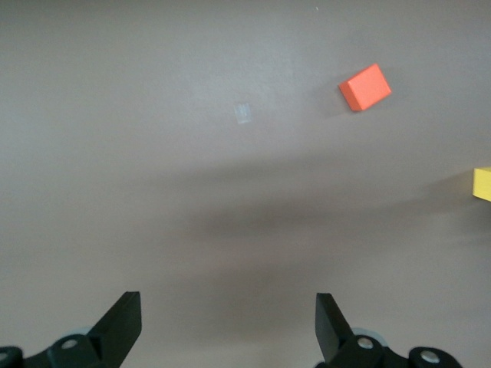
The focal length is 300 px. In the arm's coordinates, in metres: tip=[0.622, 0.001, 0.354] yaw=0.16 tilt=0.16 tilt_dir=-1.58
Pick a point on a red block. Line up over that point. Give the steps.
Red block: at (367, 87)
Spot straight below the gripper: (247, 172)
Error right in the picture ≈ 0.180 m
Error up in the picture ≈ 0.133 m
Picture right, in the arm's axes = (cos(yaw), sin(yaw)) = (cos(0.16), sin(0.16)) = (0.987, 0.159)
Picture up, in the arm's axes = (-sin(yaw), cos(yaw)) = (-0.159, 0.987)
Move = error right × picture right + error up × picture up = 0.180 × (0.987, 0.159) + 0.133 × (-0.159, 0.987) = (0.157, 0.160) m
New position = tip + move = (0.622, 0.001) + (0.157, 0.160) = (0.779, 0.161) m
Length of the move = √(0.157² + 0.160²) = 0.224 m
Lined up before the move (within 0.02 m)? 0.224 ≥ 0.02, so no
